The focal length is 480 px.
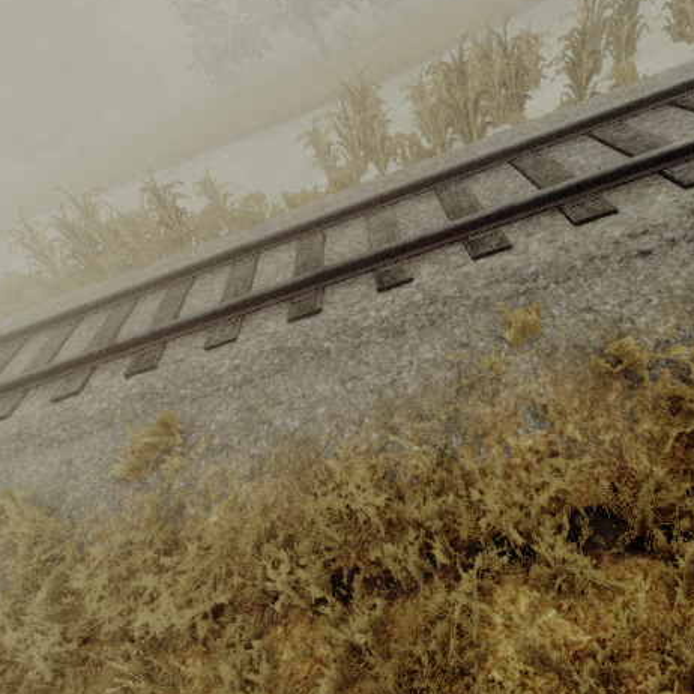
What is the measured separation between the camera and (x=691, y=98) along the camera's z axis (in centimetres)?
544

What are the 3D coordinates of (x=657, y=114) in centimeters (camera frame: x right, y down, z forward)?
(377, -283, 558)

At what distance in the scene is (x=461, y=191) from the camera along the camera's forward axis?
228 inches

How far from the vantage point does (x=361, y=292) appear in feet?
16.4

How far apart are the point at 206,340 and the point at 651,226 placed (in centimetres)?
449

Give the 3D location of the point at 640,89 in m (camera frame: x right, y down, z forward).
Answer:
(4.29, -3.78, 6.68)

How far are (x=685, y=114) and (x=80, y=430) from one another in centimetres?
763

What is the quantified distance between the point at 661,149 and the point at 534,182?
1241 mm

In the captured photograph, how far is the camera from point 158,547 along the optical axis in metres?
3.85

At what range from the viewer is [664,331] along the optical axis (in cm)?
348

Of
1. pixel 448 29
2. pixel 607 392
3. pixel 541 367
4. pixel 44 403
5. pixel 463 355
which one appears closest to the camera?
pixel 607 392

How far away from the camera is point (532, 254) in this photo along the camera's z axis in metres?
4.42

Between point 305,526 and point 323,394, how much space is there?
1163 millimetres

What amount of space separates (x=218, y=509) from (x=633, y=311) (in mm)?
3599

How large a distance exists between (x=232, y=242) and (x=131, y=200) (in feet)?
37.9

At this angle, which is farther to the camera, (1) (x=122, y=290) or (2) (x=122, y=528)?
(1) (x=122, y=290)

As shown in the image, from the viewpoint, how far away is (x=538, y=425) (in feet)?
11.5

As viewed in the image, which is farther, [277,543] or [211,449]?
[211,449]

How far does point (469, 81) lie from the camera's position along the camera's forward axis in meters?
7.78

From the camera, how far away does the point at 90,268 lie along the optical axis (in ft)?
32.5

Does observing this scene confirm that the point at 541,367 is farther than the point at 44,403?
No

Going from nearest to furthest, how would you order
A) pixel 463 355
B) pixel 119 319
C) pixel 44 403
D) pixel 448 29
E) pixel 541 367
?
pixel 541 367 → pixel 463 355 → pixel 44 403 → pixel 119 319 → pixel 448 29

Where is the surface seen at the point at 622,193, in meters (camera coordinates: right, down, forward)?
(2.72, -1.53, 4.60)
